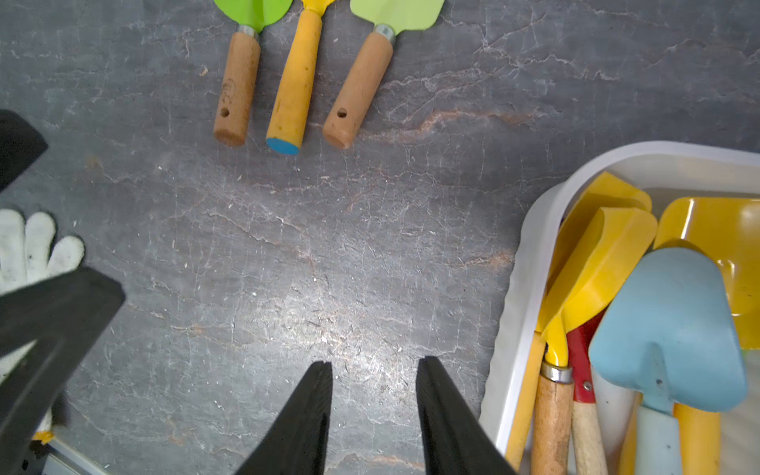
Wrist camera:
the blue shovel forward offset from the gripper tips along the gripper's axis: 62 mm
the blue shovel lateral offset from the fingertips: right 188 mm
